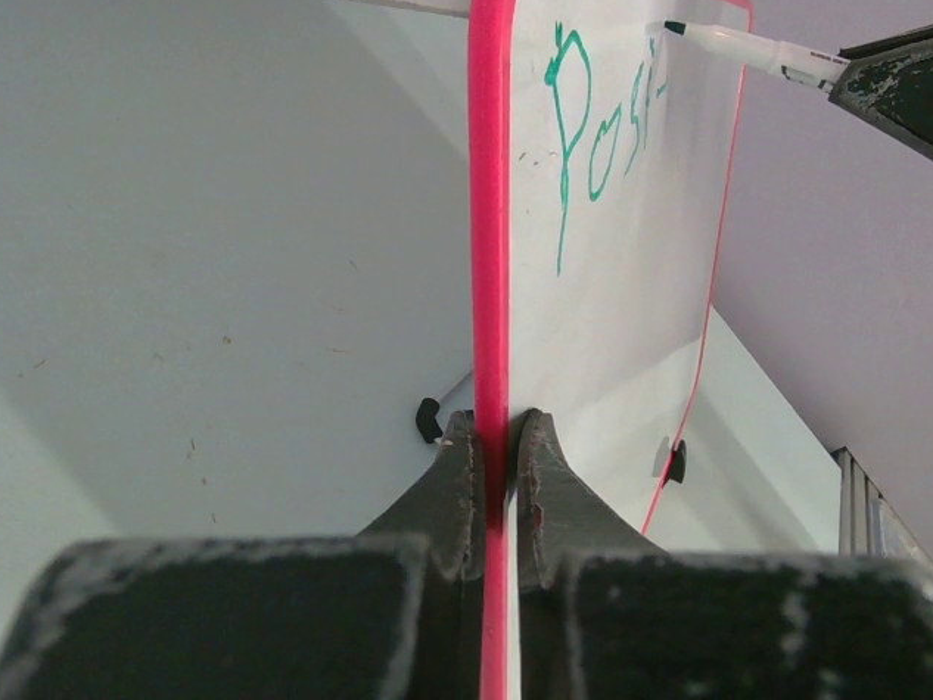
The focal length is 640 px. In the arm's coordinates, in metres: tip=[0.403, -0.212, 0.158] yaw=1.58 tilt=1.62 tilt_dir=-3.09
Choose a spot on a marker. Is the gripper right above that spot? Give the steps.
Marker: pixel (784, 59)
Spot straight below the gripper: (250, 619)
Gap right in the picture ≈ 0.044 m
Gap up in the picture ≈ 0.118 m
Picture right, in the arm's axes = (cos(yaw), sin(yaw)) = (cos(1.58), sin(1.58)) = (-0.009, 1.000)
Picture up, in the arm's axes = (-sin(yaw), cos(yaw)) = (-1.000, -0.009)
Move = gap right · picture right + gap up · picture up = 0.044 · (-0.009, 1.000) + 0.118 · (-1.000, -0.009) = (-0.118, 0.043) m
Target = tip + move = (0.403, -0.212) + (-0.118, 0.043) = (0.285, -0.169) m
Distance to move = √((-0.118)² + 0.043²) = 0.126 m
Lined up (within 0.02 m)? 0.126 ≥ 0.02, so no
